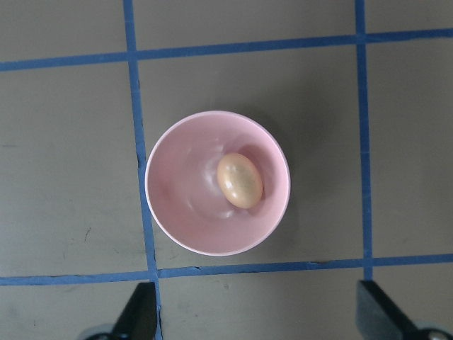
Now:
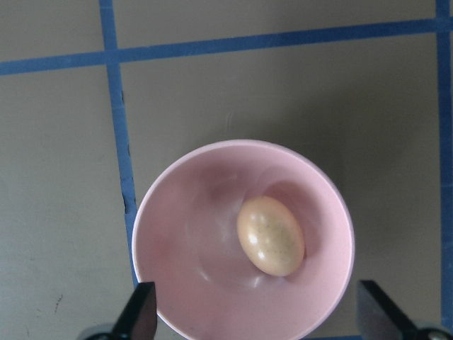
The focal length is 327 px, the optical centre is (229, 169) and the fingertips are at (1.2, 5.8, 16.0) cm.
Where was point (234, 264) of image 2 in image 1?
[215, 204]
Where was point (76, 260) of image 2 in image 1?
[102, 202]
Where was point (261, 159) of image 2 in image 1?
[234, 127]
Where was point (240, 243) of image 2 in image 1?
[219, 186]
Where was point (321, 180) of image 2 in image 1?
[272, 143]
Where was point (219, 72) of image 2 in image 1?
[206, 68]
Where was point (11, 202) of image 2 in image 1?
[57, 158]
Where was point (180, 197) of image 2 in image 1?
[178, 152]
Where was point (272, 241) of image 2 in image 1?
[240, 184]
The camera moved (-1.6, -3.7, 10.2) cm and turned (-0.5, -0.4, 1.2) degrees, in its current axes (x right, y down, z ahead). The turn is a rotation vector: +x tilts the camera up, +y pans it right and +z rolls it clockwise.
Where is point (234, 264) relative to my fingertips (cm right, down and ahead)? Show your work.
Match in image 1: (215, 204)
Lens distortion: small
Corrected for the turn = (215, 204) rotated by (0.5, 0.4, -1.2) degrees = (218, 201)
Parallax in y = 201 − 264 = -63 px
Pixels from centre = 201 − 169 = 32 px
Depth = (focal length × move down − pixels from centre × move ahead) ÷ parallax = (327 × (-3.7) − 32 × 10.2) ÷ (-63) = (-1209.9 − 326.4) ÷ (-63) = -1536.3 ÷ (-63) = 24.4 cm
Right of the camera = (x − centre x) × depth ÷ focal length = (234 − 229) × 24.4 ÷ 327 = 0.4 cm
Down from the camera = (y − centre y) × depth ÷ focal length = (264 − 169) × 24.4 ÷ 327 = 7.1 cm
Offset = (right, down, depth) − fingertips = (0.4, 7.1, 24.4) − (1.2, 5.8, 16.0) = (-0.8, 1.3, 8.4) cm
If I closed now, would that point be between the fingertips? no
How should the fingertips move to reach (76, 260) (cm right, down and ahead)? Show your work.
Match in image 1: (102, 202)
Lens distortion: small
Corrected for the turn = (102, 202) rotated by (0.5, 0.4, -1.2) degrees = (105, 202)
Parallax in y = 202 − 260 = -58 px
Pixels from centre = 202 − 169 = 33 px
Depth = (focal length × move down − pixels from centre × move ahead) ÷ parallax = (327 × (-3.7) − 33 × 10.2) ÷ (-58) = (-1209.9 − 336.6) ÷ (-58) = -1546.5 ÷ (-58) = 26.7 cm
Right of the camera = (x − centre x) × depth ÷ focal length = (76 − 229) × 26.7 ÷ 327 = -12.5 cm
Down from the camera = (y − centre y) × depth ÷ focal length = (260 − 169) × 26.7 ÷ 327 = 7.4 cm
Offset = (right, down, depth) − fingertips = (-12.5, 7.4, 26.7) − (1.2, 5.8, 16.0) = (-13.7, 1.6, 10.7) cm
If I closed now, would that point be between the fingertips? no
